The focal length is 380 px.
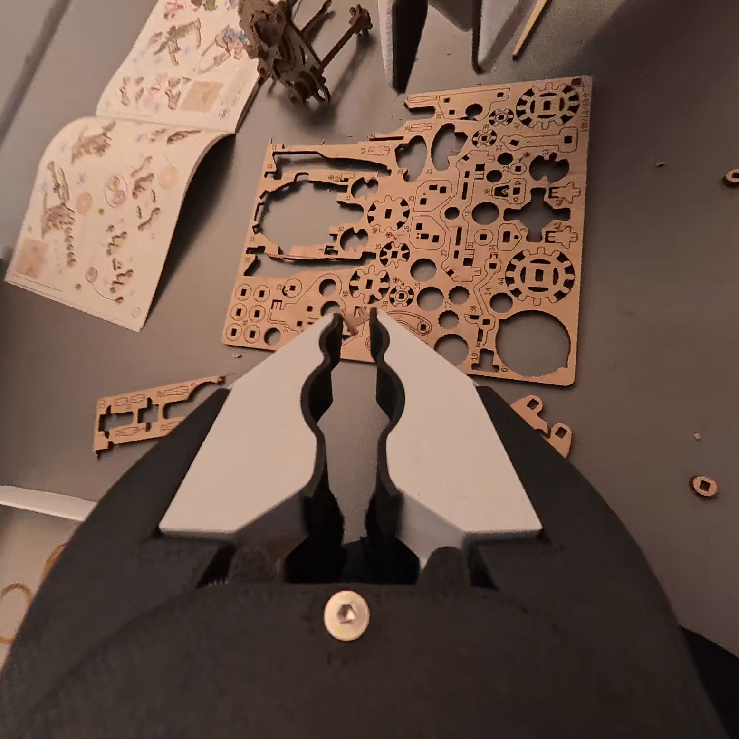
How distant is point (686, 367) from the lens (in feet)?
0.530

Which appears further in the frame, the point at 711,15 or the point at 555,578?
the point at 711,15

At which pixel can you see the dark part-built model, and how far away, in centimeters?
[278, 41], 20.9 centimeters

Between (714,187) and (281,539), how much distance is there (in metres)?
0.230

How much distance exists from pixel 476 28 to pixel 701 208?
0.460 feet

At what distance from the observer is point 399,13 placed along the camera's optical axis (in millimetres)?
114

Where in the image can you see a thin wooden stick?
(534, 21)

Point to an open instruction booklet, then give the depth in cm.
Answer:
(100, 229), 24.8 cm

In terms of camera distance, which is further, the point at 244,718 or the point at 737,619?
the point at 737,619

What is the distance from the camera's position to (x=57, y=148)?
0.875 ft

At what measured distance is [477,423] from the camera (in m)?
0.087

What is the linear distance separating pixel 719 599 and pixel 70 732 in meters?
0.190

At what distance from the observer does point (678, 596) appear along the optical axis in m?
0.147

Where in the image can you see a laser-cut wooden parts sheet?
(561, 377)

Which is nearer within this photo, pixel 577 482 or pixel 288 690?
pixel 288 690

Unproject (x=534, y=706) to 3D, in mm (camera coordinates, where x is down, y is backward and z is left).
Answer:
(37, -45, -18)

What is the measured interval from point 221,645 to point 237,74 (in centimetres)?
33.4

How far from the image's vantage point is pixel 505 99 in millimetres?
204

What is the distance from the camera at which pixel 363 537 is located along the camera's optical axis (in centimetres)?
17.6

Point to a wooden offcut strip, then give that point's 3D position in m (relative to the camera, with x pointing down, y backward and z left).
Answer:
[134, 421], at (0.029, -0.216, 0.134)

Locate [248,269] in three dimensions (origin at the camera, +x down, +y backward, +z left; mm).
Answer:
(-60, -221, 72)

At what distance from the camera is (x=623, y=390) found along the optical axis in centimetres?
16.5
